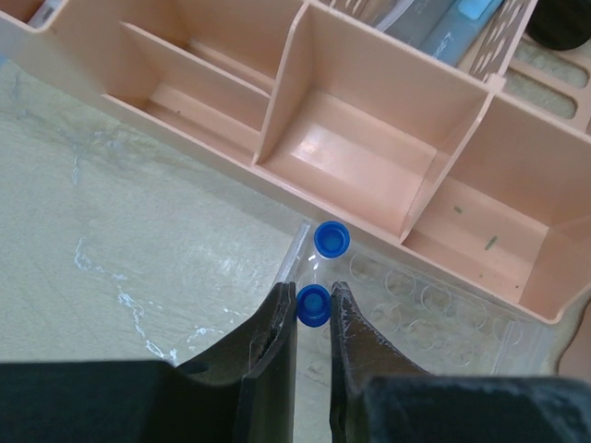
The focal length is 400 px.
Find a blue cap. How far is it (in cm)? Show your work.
Location: (312, 297)
Opposite edges: (313, 284), (313, 327)
Apparent size = 327 - 284 = 43 px
True size ≈ 1.3 cm
Depth = focal length * true size / apparent size = 400 * 1.3 / 43 = 12.1 cm
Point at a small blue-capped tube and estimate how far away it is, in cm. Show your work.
Location: (331, 233)
Opposite edges: (307, 325), (336, 221)
Apparent size = sqrt((336 - 307)^2 + (325 - 221)^2) = 108 px
True size ≈ 3.7 cm
Depth = focal length * true size / apparent size = 400 * 3.7 / 108 = 13.7 cm
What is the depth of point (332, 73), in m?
0.192
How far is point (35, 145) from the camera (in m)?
0.226
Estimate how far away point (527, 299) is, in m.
0.216
